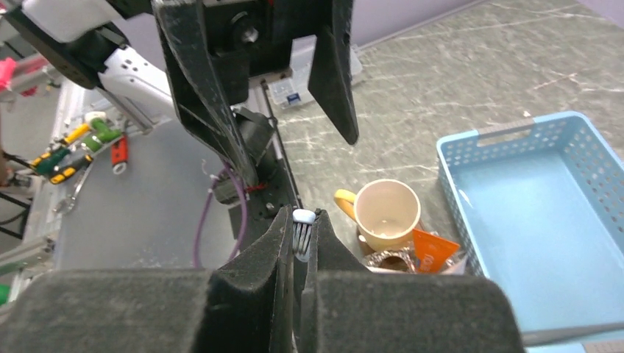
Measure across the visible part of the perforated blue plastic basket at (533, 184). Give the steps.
Real span ≈ 28.3 cm
Edges: (526, 119), (548, 329)
Span in pixels = sqrt((548 - 526)^2 + (329 - 119)^2) = 211 px
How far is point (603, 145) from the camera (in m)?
0.421
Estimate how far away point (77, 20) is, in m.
0.367
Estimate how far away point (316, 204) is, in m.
0.565
